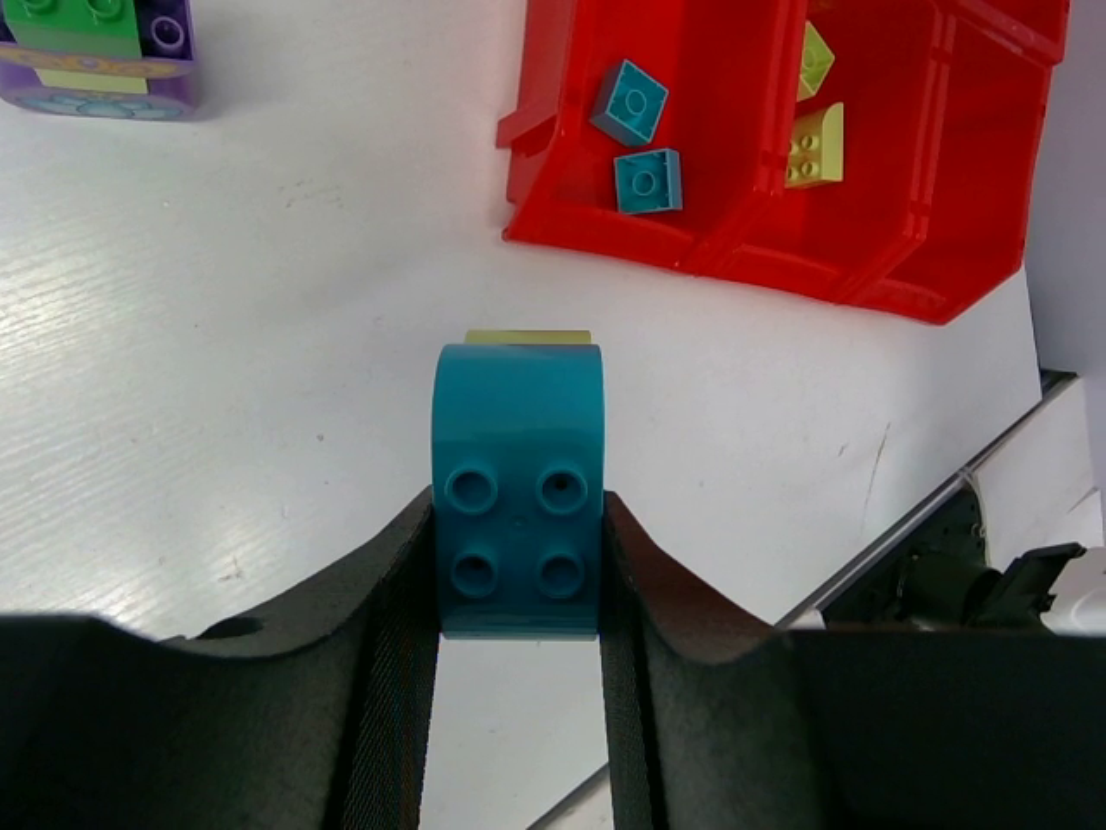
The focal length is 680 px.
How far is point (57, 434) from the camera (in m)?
0.278
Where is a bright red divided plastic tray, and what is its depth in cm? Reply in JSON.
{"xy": [939, 82], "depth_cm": 38.9}
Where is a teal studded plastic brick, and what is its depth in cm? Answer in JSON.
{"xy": [515, 441], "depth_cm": 12.0}
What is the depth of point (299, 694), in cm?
5.5
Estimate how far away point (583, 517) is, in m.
0.123
